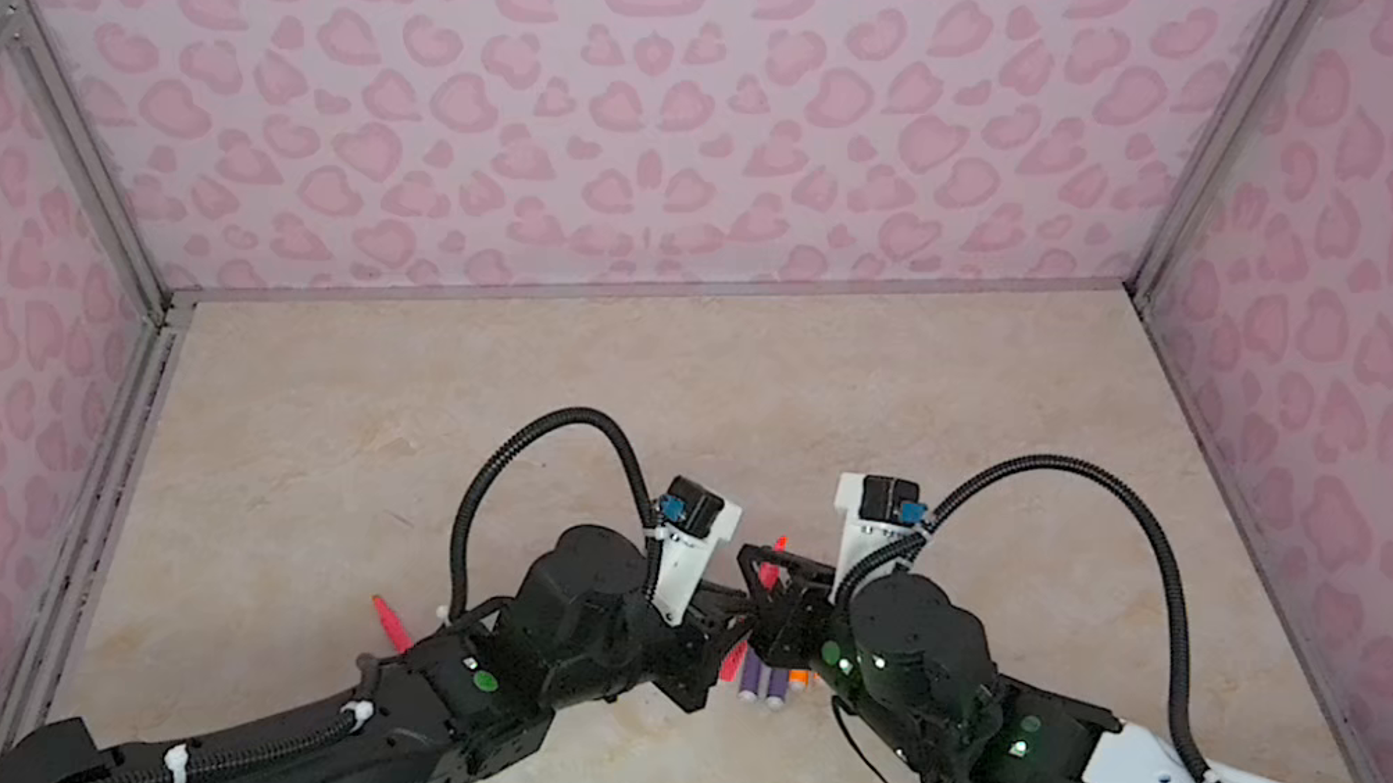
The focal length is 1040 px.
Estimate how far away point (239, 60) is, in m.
1.038
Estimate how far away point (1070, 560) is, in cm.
100.2
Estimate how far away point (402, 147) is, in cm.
111.5
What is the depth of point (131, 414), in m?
1.167
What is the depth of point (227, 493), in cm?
105.8
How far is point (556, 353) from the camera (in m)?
1.180
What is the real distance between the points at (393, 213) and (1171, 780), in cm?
92.4
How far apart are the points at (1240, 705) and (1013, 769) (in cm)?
48.3
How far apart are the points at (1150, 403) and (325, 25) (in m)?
0.949
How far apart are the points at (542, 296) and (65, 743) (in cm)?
84.9
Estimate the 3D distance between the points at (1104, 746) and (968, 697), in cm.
7.4
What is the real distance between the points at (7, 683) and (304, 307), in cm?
49.3
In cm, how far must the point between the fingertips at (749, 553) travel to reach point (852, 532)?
10.9
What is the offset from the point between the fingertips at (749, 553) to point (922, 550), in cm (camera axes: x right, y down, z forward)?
9.7, -2.0, -10.9
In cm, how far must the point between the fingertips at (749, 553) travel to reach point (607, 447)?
19.6
